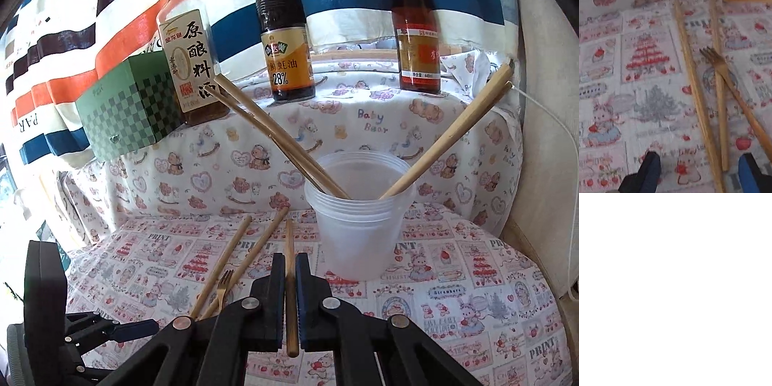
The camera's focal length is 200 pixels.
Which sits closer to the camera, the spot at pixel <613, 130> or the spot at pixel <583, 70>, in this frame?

The spot at pixel <613, 130> sits closer.

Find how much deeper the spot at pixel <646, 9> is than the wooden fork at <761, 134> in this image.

10.9 cm, approximately.

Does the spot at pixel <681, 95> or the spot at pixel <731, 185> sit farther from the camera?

I'd go with the spot at pixel <681, 95>.

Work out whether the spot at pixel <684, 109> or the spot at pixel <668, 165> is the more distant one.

I'd go with the spot at pixel <684, 109>.

